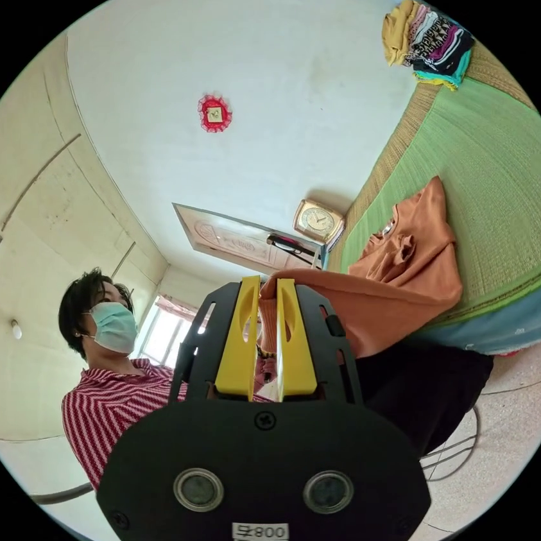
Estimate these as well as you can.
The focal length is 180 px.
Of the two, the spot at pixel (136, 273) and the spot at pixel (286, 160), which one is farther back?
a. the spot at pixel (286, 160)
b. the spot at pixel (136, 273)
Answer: b.
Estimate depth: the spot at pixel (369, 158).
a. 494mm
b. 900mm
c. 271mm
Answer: b.
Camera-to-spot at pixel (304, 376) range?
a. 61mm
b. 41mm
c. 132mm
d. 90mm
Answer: a.
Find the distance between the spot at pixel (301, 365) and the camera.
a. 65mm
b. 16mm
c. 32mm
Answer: a.
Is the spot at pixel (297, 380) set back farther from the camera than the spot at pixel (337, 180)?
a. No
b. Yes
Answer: a.
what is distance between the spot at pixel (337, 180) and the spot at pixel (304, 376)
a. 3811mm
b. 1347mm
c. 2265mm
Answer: b.
